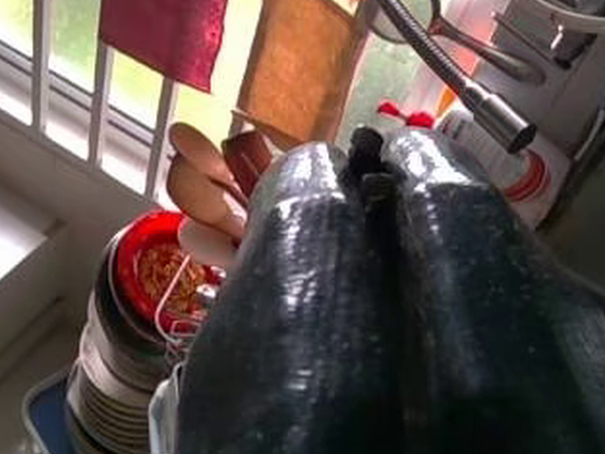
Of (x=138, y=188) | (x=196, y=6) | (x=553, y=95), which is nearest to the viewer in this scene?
(x=553, y=95)

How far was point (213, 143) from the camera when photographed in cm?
91.6

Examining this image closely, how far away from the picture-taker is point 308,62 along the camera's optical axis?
2.693 ft

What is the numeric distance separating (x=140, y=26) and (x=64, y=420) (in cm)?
58.2

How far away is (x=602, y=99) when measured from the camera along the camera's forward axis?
2.159 feet

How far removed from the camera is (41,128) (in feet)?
3.579

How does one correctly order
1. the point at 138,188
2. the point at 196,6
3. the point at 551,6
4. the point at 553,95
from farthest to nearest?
the point at 138,188 > the point at 196,6 > the point at 553,95 > the point at 551,6

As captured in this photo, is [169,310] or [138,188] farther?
[138,188]

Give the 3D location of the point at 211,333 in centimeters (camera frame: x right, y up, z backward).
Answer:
(-0.8, -0.9, -6.6)

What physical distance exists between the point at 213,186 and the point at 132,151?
0.245m

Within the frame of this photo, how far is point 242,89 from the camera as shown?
0.896 meters

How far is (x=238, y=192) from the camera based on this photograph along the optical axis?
2.953 ft

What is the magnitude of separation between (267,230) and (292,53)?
78.1 cm

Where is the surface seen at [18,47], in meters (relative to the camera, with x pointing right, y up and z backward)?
(-0.414, 0.264, -1.117)

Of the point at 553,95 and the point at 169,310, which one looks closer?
the point at 553,95

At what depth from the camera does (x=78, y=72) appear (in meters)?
1.086

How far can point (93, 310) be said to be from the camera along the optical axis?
0.946m

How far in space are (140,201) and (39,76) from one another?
22.0cm

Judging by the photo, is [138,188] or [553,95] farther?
[138,188]

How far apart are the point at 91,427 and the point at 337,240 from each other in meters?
1.069

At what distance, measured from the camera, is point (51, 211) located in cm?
119.4

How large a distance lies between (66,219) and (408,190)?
117.3 centimetres

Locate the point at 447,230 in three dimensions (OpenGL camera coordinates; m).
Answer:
(0.013, 0.000, -0.067)
